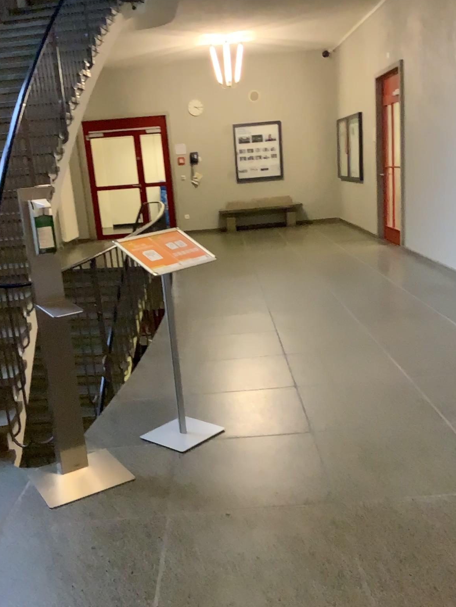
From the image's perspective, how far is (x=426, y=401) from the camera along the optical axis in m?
3.49

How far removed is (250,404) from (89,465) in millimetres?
1046

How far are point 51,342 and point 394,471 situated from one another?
1.62 metres

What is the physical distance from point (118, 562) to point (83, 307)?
6.37 feet

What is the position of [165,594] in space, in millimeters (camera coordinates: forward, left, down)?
(2074, 206, 964)

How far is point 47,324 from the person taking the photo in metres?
2.73

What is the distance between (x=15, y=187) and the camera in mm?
3848

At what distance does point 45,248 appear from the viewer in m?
2.78

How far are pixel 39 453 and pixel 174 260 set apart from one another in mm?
1200

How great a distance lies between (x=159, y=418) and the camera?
3532 millimetres

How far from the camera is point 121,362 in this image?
4.07m

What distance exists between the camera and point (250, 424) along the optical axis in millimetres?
3378

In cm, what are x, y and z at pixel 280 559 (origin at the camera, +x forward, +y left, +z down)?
(221, -18, 90)

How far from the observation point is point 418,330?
4787mm

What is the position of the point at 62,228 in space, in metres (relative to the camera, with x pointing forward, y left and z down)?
(2.73, 0.72, -0.33)

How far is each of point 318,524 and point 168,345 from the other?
262cm

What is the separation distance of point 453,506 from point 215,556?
3.12 feet

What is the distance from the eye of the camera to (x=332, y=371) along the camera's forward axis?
4100mm
